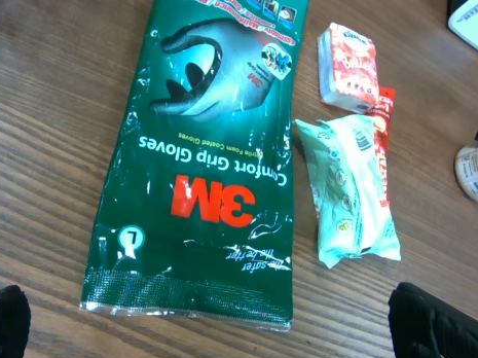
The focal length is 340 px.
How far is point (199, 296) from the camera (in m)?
0.21
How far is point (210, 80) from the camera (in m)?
0.25
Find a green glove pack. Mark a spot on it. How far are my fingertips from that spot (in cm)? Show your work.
Where the fingertips would meet: pixel (213, 304), depth ~ 9.5 cm
Green glove pack: pixel (189, 256), depth ~ 21.6 cm
Ahead = object depth - fingertip depth = 21.6 - 9.5 = 12.1 cm
Right of the fingertips ~ -1.6 cm
Down from the fingertips ~ 1.2 cm
Distance = sqrt(ahead**2 + right**2 + down**2) = sqrt(12.1**2 + (-1.6)**2 + 1.2**2) = 12.3 cm
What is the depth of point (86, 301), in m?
0.19
